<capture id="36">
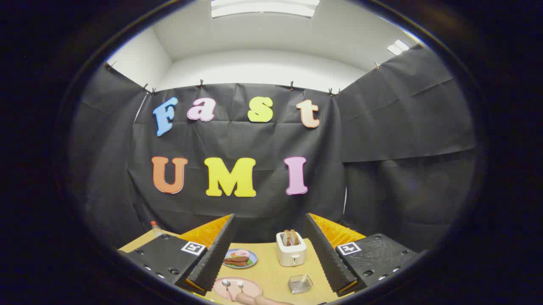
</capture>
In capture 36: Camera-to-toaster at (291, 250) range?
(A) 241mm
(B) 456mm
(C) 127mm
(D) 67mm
(B) 456mm

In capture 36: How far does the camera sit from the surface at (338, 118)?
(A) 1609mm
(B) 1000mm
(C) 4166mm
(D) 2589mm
(B) 1000mm

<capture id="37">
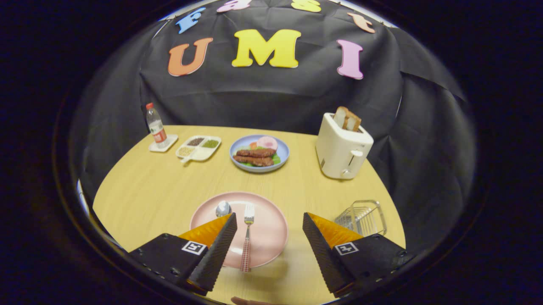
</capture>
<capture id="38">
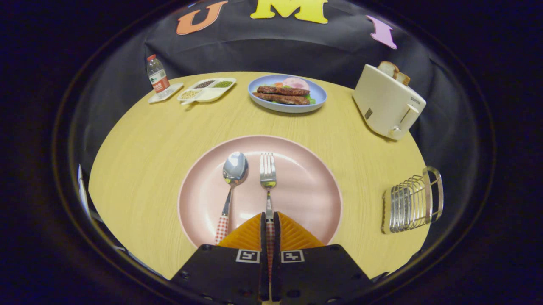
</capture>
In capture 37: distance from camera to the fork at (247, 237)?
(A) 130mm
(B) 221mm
(B) 221mm

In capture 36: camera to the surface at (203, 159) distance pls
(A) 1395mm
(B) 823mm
(B) 823mm

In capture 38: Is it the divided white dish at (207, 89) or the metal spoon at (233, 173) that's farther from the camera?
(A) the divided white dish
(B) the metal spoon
(A) the divided white dish

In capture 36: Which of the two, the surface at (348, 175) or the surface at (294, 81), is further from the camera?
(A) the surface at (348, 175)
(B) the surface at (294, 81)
(B) the surface at (294, 81)

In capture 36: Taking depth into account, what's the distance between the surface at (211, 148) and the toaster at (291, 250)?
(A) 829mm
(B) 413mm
(A) 829mm

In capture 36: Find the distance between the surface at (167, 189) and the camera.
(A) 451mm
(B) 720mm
(B) 720mm

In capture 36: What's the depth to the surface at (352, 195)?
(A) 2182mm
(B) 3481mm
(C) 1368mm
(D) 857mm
(D) 857mm

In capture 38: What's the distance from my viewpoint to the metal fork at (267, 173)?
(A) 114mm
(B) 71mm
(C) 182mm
(C) 182mm

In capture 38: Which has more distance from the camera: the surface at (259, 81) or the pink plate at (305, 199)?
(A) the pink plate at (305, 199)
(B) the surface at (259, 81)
(B) the surface at (259, 81)

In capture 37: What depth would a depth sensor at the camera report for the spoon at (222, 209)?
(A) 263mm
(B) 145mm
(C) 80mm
(A) 263mm

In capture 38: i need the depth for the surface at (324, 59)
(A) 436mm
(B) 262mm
(A) 436mm

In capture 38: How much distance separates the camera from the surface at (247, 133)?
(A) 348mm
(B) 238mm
(B) 238mm

